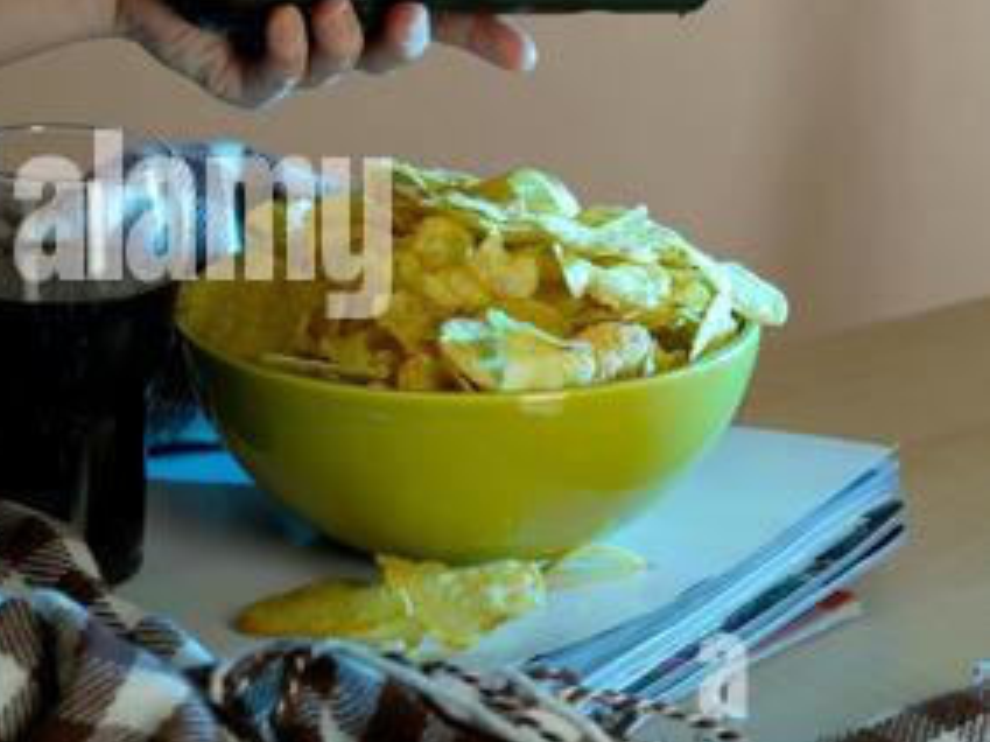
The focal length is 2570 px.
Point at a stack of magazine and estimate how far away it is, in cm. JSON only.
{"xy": [610, 631], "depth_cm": 66.1}
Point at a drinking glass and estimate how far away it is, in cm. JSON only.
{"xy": [61, 320], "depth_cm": 68.2}
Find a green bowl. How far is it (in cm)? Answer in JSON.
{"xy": [470, 453], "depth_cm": 66.9}
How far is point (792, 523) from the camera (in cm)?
71.1
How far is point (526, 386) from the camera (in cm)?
66.4
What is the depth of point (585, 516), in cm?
68.3
